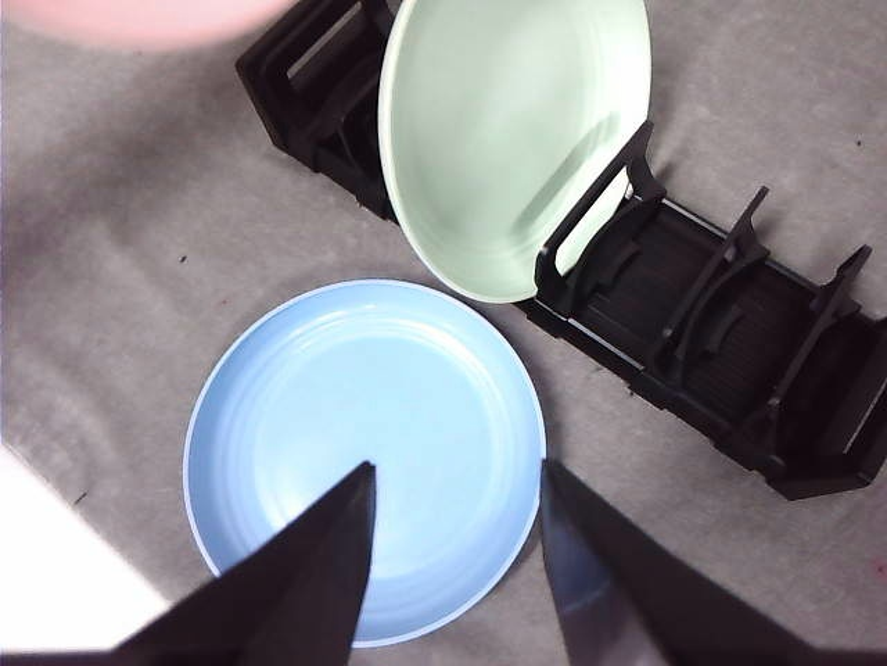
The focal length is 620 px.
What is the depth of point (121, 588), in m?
0.350
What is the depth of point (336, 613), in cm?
9.5
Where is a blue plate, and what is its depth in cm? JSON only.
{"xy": [367, 450], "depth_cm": 36.7}
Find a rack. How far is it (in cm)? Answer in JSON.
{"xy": [721, 348], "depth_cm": 37.4}
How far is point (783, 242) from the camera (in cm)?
40.5
